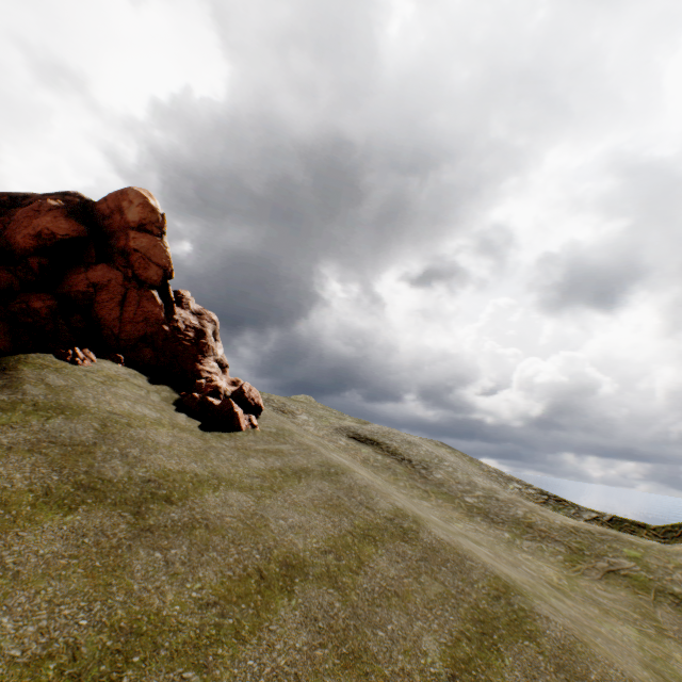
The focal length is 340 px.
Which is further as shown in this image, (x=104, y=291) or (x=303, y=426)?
(x=303, y=426)

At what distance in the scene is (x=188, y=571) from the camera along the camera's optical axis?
6094 millimetres

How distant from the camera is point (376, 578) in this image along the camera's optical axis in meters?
7.70

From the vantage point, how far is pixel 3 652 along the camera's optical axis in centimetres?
407

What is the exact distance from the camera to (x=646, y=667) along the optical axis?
29.6 feet

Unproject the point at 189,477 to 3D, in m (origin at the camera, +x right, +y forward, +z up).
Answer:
(-3.80, 8.54, -3.43)

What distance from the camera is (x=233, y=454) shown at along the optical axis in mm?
10938

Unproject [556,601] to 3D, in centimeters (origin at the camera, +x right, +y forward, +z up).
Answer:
(698, 1102, -842)

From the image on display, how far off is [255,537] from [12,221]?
16548 millimetres

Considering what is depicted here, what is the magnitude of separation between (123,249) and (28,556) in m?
13.1

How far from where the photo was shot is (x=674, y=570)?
758 inches

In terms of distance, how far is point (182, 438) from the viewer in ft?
34.4

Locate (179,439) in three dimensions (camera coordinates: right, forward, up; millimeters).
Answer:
(-4879, 10305, -2979)

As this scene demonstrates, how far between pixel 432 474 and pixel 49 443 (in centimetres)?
2783

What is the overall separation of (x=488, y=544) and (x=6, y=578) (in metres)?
19.9

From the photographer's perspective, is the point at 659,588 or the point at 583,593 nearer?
the point at 583,593

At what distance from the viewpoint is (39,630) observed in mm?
4438

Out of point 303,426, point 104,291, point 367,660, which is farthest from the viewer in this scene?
point 303,426

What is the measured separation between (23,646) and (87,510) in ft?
8.14

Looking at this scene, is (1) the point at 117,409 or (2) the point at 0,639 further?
(1) the point at 117,409

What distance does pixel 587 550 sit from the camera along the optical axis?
21.0 metres

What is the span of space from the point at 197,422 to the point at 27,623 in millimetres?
8092

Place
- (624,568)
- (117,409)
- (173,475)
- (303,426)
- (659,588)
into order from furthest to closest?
(303,426)
(624,568)
(659,588)
(117,409)
(173,475)
